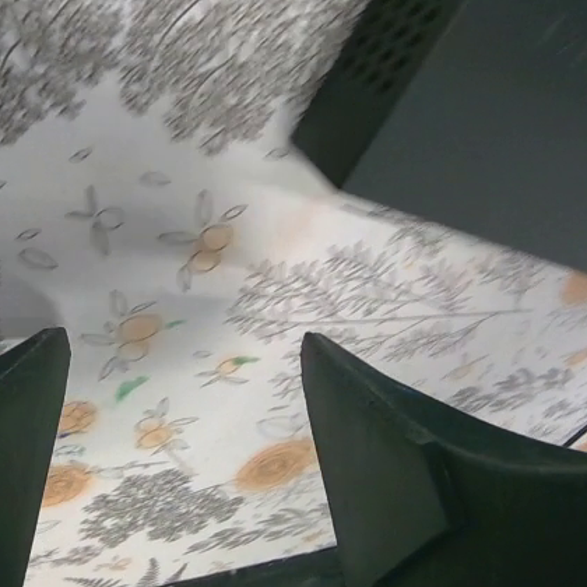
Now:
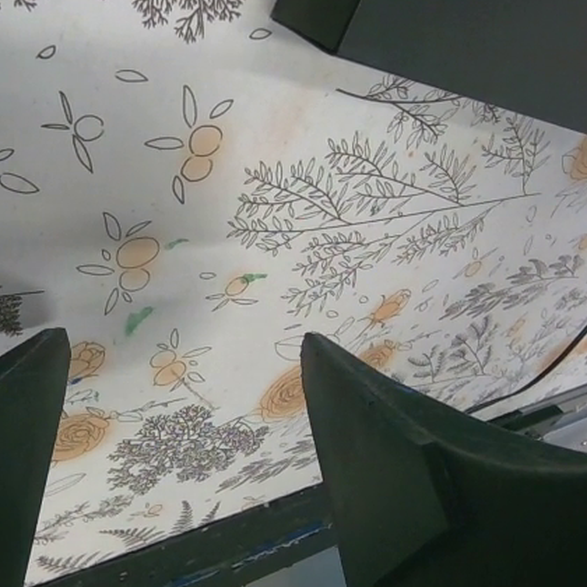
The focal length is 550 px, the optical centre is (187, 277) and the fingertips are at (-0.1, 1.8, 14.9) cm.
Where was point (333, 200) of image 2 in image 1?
[330, 299]
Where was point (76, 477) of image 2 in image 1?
[50, 523]
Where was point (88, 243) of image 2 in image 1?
[94, 315]
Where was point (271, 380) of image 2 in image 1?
[252, 455]
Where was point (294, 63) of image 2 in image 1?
[305, 180]
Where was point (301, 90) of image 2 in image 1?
[310, 203]
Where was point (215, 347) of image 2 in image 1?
[202, 418]
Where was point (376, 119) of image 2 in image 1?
[378, 233]
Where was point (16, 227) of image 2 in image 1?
[30, 295]
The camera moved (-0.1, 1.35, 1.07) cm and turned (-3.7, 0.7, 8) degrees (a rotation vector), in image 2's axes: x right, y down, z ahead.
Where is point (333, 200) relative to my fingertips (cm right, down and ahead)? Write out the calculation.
In image 1: (330, 299)
Lens distortion: small
Without the rotation = (330, 299) rotated by (3.7, -0.7, -8) degrees = (322, 244)
Parallax in y = 244 - 200 = 44 px
Pixels from centre = 244 - 277 = -33 px
Depth = (focal length × move down - pixels from centre × move ahead) / parallax = (550 × 1.35 - (-33) × 1.07) / 44 = (742.5 - (-35.31)) / 44 = 777.81 / 44 = 17.7 cm
Right of the camera = (x - centre x) × depth / focal length = (333 - 187) × 17.7 / 550 = 4.7 cm
Down from the camera = (y - centre y) × depth / focal length = (200 - 277) × 17.7 / 550 = -2.5 cm
Offset = (right, down, depth) - fingertips = (4.7, -2.5, 17.7) - (-0.1, 1.8, 14.9) = (4.8, -4.3, 2.8) cm
Between the fingers? no
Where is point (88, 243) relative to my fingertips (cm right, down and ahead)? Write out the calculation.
In image 1: (94, 315)
Lens distortion: small
Without the rotation = (94, 315) rotated by (3.7, -0.7, -8) degrees = (91, 293)
Parallax in y = 293 - 243 = 50 px
Pixels from centre = 293 - 277 = 16 px
Depth = (focal length × move down - pixels from centre × move ahead) / parallax = (550 × 1.35 - 16 × 1.07) / 50 = (742.5 - 17.12) / 50 = 725.38 / 50 = 14.5 cm
Right of the camera = (x - centre x) × depth / focal length = (88 - 187) × 14.5 / 550 = -2.6 cm
Down from the camera = (y - centre y) × depth / focal length = (243 - 277) × 14.5 / 550 = -0.9 cm
Offset = (right, down, depth) - fingertips = (-2.6, -0.9, 14.5) - (-0.1, 1.8, 14.9) = (-2.5, -2.7, -0.4) cm
Between the fingers? no
